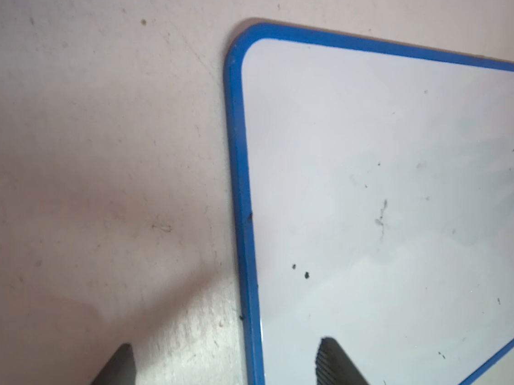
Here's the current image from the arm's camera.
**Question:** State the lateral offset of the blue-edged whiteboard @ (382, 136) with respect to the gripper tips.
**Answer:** 3.6 in to the right to line up with the blue-edged whiteboard @ (382, 136).

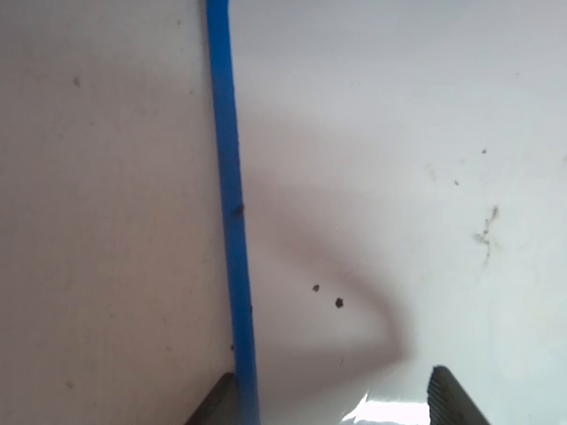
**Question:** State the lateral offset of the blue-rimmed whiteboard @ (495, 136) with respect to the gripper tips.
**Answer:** 2.4 in to the right to line up with the blue-rimmed whiteboard @ (495, 136).

